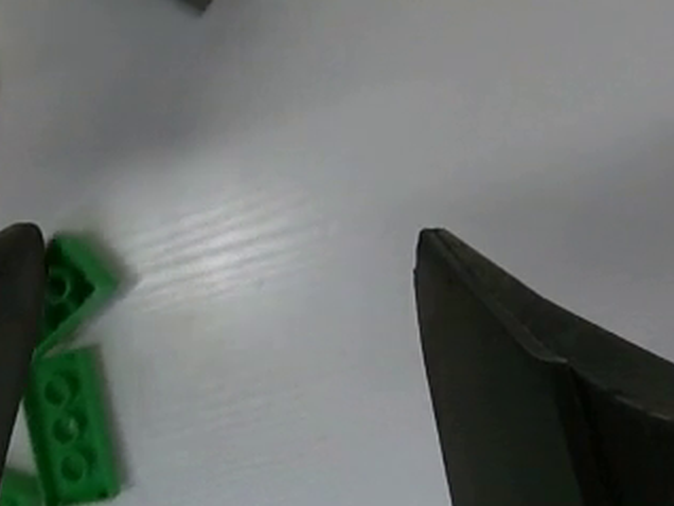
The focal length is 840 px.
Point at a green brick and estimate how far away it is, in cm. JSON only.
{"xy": [62, 401], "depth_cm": 35.0}
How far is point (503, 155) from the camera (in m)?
0.33
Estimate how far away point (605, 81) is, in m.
0.32
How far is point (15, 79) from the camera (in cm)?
37.7
